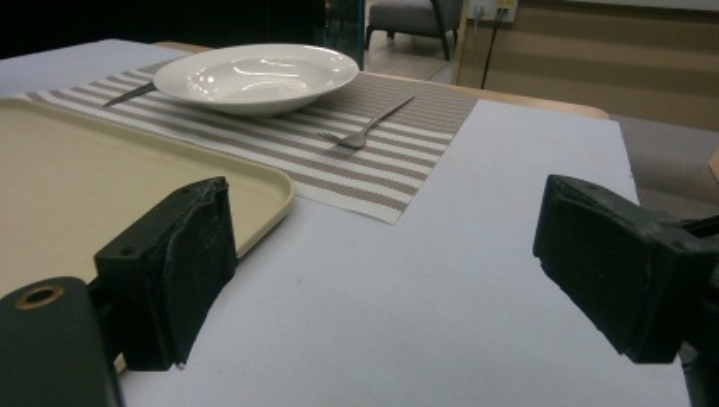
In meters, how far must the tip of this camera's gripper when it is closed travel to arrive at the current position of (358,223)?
0.131

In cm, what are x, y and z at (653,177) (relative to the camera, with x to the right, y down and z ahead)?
(138.4, -12.3, 171.7)

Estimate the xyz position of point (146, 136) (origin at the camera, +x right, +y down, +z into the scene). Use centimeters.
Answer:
(-18.1, -5.7, 31.3)

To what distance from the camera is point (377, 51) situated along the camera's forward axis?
3504 mm

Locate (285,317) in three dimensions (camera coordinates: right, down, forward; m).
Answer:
(-0.036, 0.057, 0.182)

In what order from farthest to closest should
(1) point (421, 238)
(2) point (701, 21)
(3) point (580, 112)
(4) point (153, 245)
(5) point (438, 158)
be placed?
(2) point (701, 21) → (3) point (580, 112) → (5) point (438, 158) → (1) point (421, 238) → (4) point (153, 245)

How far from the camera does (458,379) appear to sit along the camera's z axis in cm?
15.6

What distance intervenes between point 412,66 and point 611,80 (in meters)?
1.960

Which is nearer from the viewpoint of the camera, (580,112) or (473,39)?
(580,112)

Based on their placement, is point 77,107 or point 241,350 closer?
point 241,350

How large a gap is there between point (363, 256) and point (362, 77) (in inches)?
13.84

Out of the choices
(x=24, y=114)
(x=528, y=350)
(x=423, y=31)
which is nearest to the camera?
(x=528, y=350)

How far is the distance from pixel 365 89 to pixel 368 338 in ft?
1.166

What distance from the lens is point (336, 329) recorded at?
0.578ft

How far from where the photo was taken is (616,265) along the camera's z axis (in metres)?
0.073

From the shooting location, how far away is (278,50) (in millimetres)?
476

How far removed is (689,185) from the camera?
165.3 centimetres

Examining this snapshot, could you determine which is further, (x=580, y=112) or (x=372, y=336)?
(x=580, y=112)

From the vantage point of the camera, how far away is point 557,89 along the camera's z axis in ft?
4.630

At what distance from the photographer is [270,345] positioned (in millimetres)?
169

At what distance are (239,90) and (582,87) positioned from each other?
139.3cm

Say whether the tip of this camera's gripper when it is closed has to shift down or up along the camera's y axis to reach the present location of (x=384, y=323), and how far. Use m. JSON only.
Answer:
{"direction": "down", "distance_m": 0.052}

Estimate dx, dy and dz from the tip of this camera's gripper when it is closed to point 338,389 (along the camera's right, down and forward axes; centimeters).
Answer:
(-1.7, 7.1, 4.0)

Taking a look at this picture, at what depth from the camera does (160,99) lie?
1.371 ft

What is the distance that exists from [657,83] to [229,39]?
150.3cm

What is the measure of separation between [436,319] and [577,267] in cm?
10.6

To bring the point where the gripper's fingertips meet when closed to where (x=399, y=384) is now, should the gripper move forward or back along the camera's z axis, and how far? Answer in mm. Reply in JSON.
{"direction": "forward", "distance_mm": 42}
